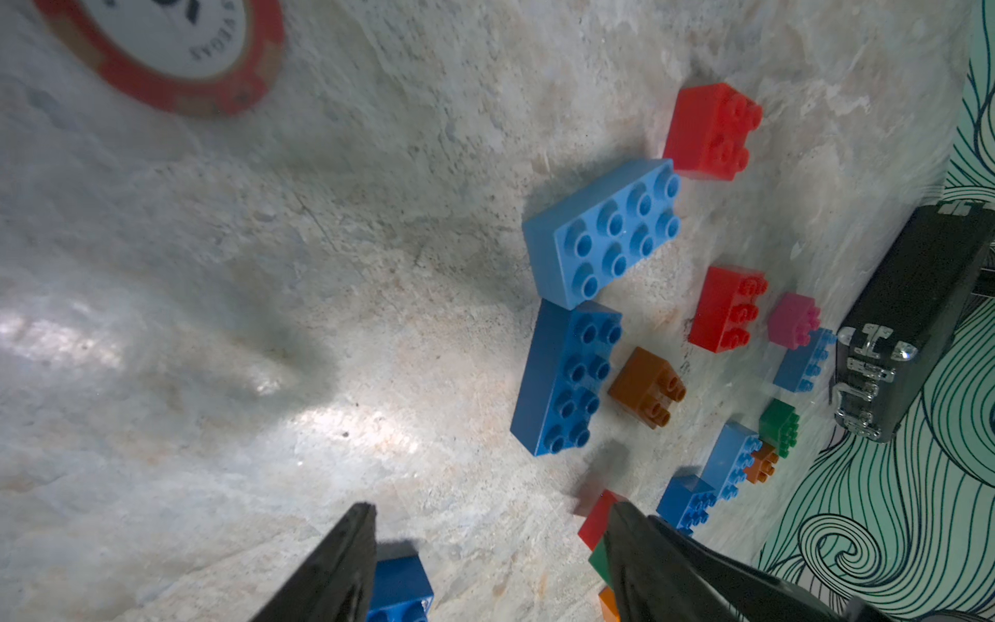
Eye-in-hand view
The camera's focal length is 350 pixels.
Question: Is the orange-brown square to the gripper's left or to its right? Use a full sentence.
Answer: The lateral correction needed for the orange-brown square is to the right.

Question: Out of the light blue oblong brick at x=603, y=226 and the dark blue oblong brick at x=568, y=376, which is closer to the end effector? Use a full sentence.
Answer: Weighing the light blue oblong brick at x=603, y=226 against the dark blue oblong brick at x=568, y=376, the one closer to the hand is the dark blue oblong brick.

Question: What's the left-right separation from the fingertips to the red poker chip? (Unit: cm) Use a full sentence.
Answer: To line the gripper up with the red poker chip, it needs to move 6.6 cm left.

Question: Tell me whether the jaws would still fall short of the red poker chip once pushed 1 cm along their axis.
Answer: Yep

Question: How far does the arm still need to advance before the fingertips are even with the orange-brown square? (Unit: cm) Use a full sentence.
Answer: The approach-axis offset between the TCP and the orange-brown square is 9.3 cm.

